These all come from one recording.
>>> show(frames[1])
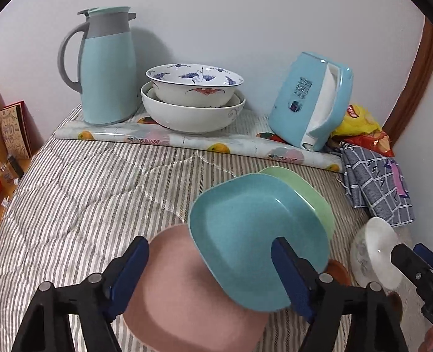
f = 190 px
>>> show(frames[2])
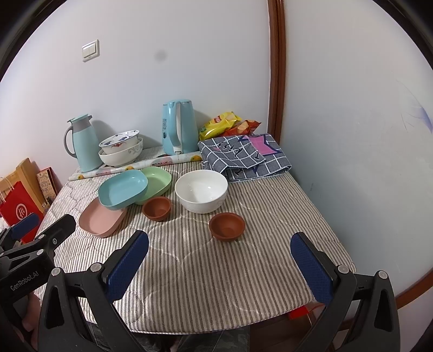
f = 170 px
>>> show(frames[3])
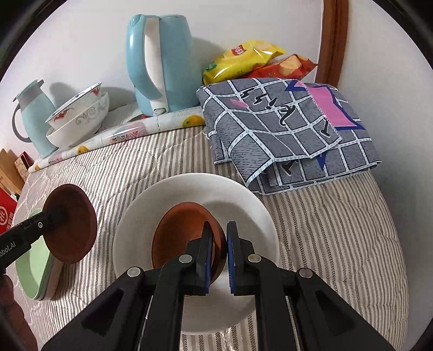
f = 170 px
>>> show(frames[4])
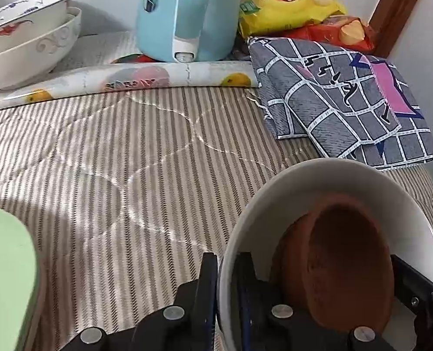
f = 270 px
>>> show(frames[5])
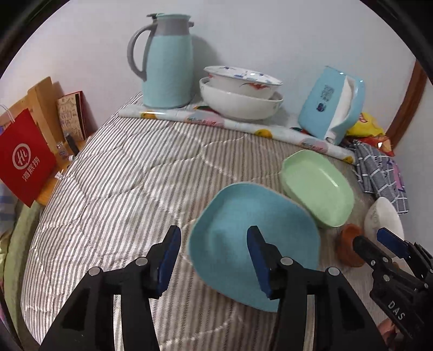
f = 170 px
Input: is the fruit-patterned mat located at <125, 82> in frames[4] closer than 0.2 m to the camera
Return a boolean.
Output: False
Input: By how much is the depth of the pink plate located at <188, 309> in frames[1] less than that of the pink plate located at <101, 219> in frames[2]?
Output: 0.196 m
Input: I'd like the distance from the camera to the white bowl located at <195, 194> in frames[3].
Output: 0.142 m
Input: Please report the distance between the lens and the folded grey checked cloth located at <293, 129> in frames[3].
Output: 0.203 m
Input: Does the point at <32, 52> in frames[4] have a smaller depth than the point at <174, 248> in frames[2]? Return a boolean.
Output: True
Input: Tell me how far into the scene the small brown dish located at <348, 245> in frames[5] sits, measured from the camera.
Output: 0.166 m
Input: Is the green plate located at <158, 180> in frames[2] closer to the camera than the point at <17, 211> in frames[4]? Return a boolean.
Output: False
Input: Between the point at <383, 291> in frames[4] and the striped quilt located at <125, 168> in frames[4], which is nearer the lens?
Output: The point at <383, 291> in frames[4]
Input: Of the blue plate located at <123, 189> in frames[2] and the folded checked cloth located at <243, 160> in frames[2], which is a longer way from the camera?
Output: The folded checked cloth
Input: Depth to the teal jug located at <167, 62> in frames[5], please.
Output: 0.268 m
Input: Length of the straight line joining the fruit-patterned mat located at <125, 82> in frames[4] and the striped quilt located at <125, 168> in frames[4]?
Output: 0.113 m
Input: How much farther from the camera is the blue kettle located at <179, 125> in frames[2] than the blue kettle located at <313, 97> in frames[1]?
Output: 0.218 m
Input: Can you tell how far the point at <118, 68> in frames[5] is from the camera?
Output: 0.369 m
